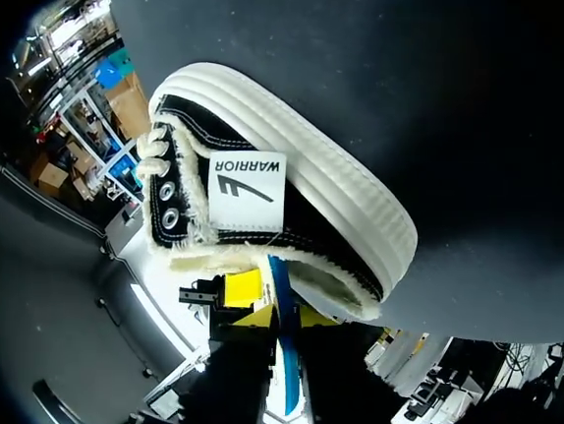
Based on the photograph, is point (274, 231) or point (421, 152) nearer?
point (421, 152)

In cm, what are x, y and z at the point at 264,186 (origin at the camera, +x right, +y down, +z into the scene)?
(-0.7, -1.1, 8.9)

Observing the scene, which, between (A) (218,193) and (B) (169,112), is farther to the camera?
(B) (169,112)

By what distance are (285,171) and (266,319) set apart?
0.226ft

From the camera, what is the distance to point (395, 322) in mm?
208

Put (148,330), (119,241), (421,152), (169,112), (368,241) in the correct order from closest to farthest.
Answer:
(421,152) < (368,241) < (169,112) < (148,330) < (119,241)

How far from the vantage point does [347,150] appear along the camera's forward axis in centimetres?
10.0

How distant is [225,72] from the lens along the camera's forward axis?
0.351 ft

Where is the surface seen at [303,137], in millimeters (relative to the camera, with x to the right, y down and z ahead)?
(11, -38, 100)

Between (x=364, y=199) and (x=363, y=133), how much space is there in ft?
0.103

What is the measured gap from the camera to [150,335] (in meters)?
2.082

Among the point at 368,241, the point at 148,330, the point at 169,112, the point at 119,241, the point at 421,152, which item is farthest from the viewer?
the point at 119,241

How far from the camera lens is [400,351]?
3.482ft

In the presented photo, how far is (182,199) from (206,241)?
0.029m

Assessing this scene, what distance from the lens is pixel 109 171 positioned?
178.8 cm

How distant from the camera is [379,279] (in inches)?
3.50

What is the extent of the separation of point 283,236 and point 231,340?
1.98 inches

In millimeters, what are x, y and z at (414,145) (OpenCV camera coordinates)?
(53, -28, 68)

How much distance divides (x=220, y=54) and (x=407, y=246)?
167 mm

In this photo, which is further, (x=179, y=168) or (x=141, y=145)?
(x=141, y=145)

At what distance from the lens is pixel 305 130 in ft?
0.334

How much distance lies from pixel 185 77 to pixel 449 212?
0.177 meters

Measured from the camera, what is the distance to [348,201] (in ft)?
0.304
